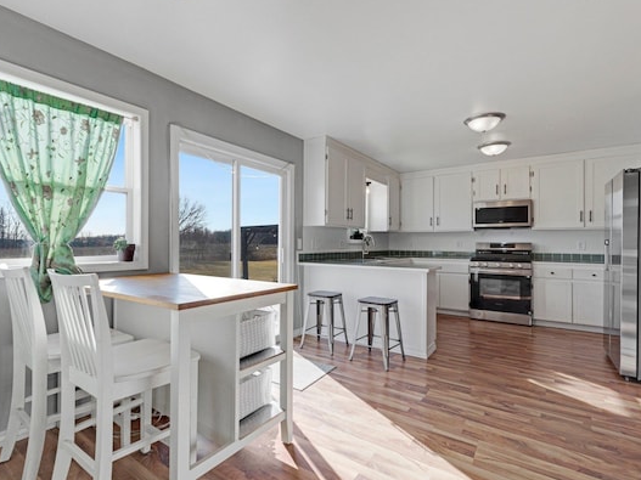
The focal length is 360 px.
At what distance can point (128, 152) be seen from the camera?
2553 mm

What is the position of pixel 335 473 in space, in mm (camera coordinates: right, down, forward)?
(67, 1158, 1770)

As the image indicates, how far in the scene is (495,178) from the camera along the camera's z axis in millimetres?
5570

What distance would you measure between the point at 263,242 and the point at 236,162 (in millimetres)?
888

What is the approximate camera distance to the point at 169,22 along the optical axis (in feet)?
6.56

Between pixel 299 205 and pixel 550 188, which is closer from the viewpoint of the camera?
pixel 299 205

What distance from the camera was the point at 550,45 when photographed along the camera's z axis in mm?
2356

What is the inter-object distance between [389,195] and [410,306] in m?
2.59

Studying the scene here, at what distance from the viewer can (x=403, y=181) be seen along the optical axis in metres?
6.31

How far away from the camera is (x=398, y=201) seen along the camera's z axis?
618cm

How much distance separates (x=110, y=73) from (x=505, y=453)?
3.34m

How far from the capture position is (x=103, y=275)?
7.50 feet

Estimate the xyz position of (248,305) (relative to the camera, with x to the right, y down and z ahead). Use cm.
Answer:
(-35, 32, 170)

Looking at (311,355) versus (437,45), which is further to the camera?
(311,355)

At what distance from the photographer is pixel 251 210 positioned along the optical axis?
144 inches

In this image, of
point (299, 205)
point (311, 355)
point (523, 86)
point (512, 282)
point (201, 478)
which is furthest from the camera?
point (512, 282)

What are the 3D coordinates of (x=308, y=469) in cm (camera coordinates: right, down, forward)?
(-7, 116, 179)

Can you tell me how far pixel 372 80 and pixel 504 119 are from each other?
5.45 ft

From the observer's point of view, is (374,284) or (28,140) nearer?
(28,140)

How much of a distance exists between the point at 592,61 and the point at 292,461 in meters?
3.16

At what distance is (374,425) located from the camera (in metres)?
2.24

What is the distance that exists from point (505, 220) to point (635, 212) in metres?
2.29

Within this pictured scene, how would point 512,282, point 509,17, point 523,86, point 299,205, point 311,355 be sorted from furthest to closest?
point 512,282 > point 299,205 > point 311,355 > point 523,86 > point 509,17
